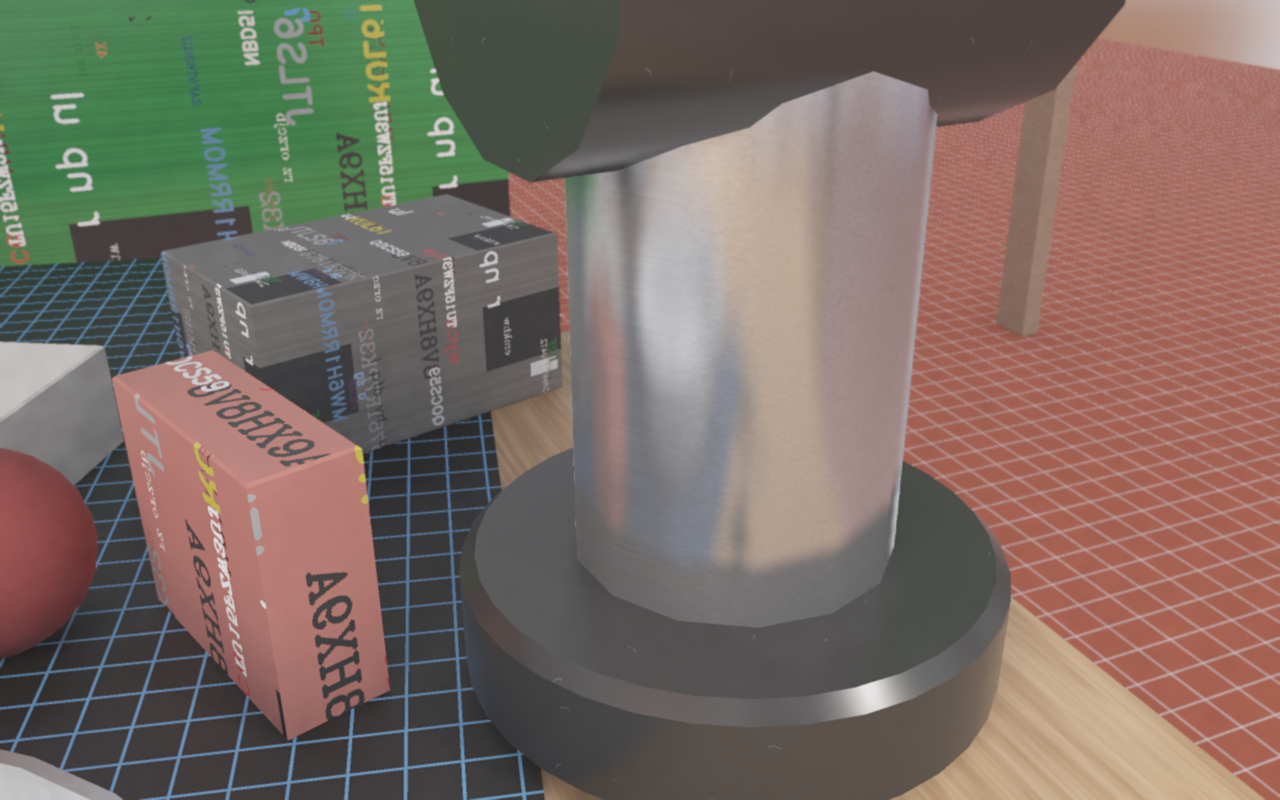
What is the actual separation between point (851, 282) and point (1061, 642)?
143mm

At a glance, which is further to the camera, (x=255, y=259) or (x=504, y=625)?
(x=255, y=259)

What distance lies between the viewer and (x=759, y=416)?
245 millimetres

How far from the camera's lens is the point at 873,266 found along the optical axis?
24.1cm

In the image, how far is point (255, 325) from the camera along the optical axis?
1.244ft

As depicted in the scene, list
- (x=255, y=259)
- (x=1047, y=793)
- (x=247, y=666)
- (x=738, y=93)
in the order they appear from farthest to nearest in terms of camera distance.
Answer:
(x=255, y=259)
(x=247, y=666)
(x=1047, y=793)
(x=738, y=93)

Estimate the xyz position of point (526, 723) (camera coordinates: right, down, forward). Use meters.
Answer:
(-0.026, 0.074, 0.269)

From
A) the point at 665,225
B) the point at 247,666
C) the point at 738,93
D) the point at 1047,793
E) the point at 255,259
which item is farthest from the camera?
the point at 255,259

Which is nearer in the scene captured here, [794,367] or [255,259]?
[794,367]

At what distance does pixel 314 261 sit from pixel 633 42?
10.17 inches

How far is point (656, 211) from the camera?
233mm

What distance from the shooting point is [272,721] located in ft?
0.948

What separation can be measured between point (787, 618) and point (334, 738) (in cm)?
11.5

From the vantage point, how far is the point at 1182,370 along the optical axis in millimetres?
2029

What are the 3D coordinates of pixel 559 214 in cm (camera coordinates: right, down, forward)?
(-20.3, -46.8, 295.1)

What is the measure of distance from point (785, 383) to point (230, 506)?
129 millimetres

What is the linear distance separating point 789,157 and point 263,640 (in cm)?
16.5

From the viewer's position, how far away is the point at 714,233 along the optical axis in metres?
0.230

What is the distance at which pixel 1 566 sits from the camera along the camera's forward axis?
0.288 m

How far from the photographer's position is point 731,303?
0.236m

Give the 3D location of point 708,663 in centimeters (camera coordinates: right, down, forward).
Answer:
(1.5, 5.8, 25.6)

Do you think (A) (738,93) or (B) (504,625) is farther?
(B) (504,625)

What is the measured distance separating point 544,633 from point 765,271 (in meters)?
0.097
